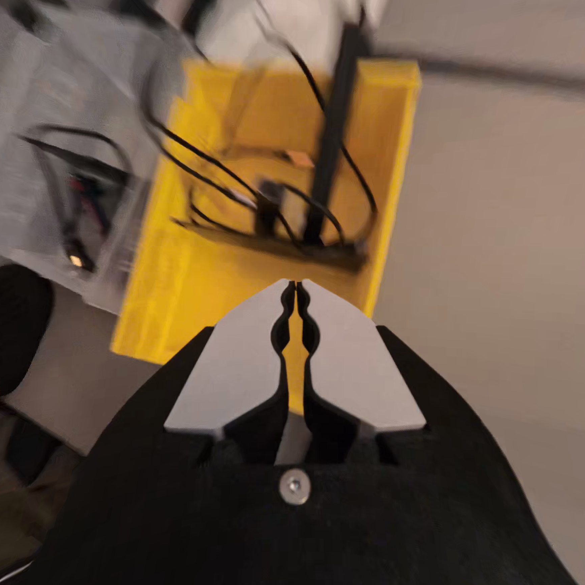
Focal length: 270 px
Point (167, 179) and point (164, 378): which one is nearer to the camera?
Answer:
It's point (164, 378).
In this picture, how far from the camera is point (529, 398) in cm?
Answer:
25.2 cm or so.
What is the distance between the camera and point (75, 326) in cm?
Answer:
That's 39.1 cm.
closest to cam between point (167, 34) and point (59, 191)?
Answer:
Point (167, 34) is nearer.
